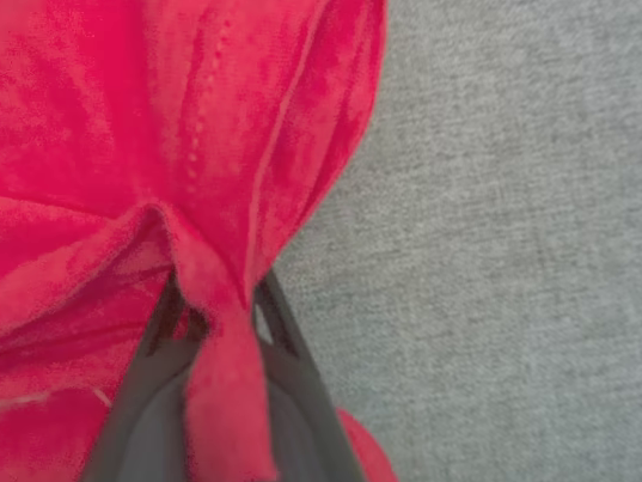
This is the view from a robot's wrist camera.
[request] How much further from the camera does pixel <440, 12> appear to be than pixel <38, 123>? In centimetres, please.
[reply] Close to 2.1 centimeters.
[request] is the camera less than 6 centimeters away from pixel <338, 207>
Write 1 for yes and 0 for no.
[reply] 0
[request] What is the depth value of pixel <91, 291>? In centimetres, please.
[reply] 10.4 centimeters.
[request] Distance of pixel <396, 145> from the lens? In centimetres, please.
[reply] Pixel <396, 145> sits about 12.2 centimeters away.
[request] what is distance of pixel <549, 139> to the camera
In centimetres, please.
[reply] 12.6 centimeters.
